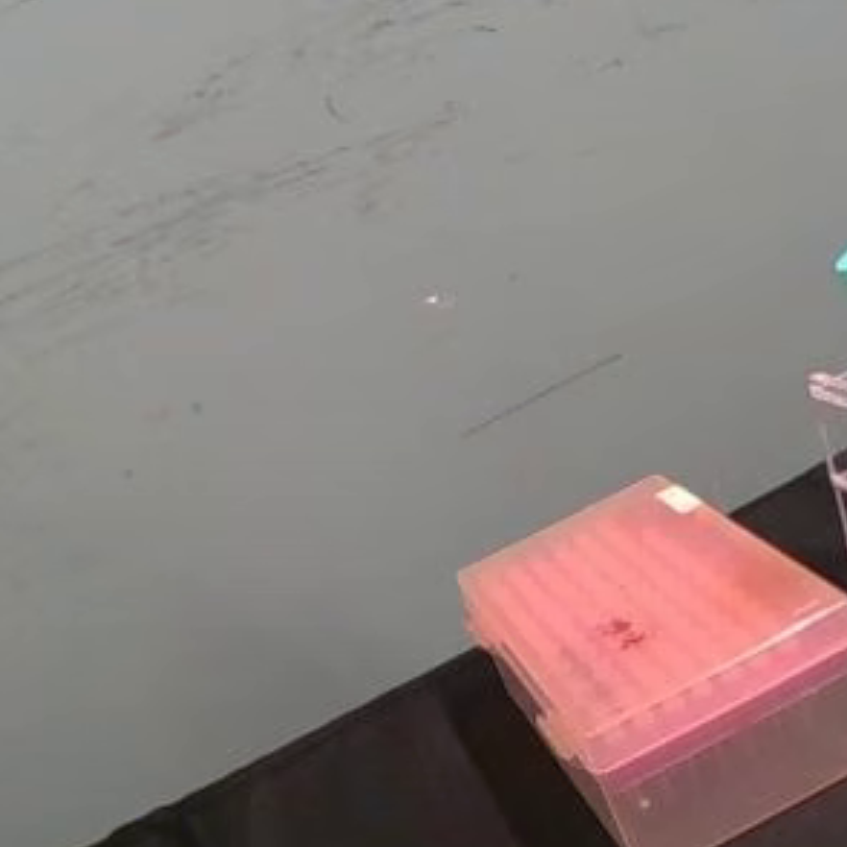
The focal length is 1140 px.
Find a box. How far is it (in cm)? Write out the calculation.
Pixel: (672, 710)
Endpoints: (539, 737), (825, 582)
Size in the image = √((825 - 539)² + (737 - 582)²) = 325 px
Actual size ≈ 9.0 cm
Distance = focal length · actual size / size in the image = 1140 · 9.0 / 325 = 31.6 cm
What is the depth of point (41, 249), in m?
0.630
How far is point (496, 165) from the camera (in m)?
0.693
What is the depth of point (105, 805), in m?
0.745
